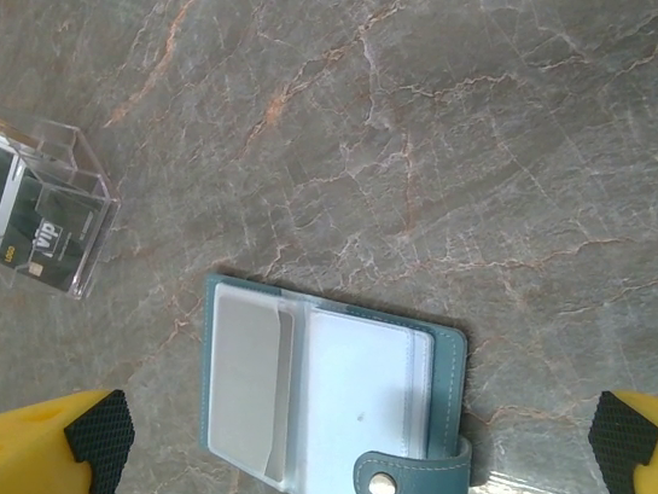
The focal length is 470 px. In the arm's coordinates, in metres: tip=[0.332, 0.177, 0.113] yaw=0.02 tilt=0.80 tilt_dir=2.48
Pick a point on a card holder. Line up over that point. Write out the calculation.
Card holder: pixel (331, 399)
Spot straight below the gripper: (527, 336)
Gap right in the image ≈ -0.085 m
Gap up in the image ≈ -0.037 m
Image right, in the arm's axes = (cos(yaw), sin(yaw)) = (cos(0.02), sin(0.02)) = (1.000, 0.020)
Image up, in the arm's axes = (-sin(yaw), cos(yaw)) = (-0.020, 1.000)
Move = gap right · image right + gap up · image up = -0.085 · (1.000, 0.020) + (-0.037) · (-0.020, 1.000) = (-0.084, -0.039) m
Goal = tip + move = (0.332, 0.177) + (-0.084, -0.039) = (0.248, 0.138) m
Distance to move = √((-0.084)² + (-0.039)²) = 0.093 m
Lined up to begin with (within 0.02 m)? 0.093 ≥ 0.02, so no
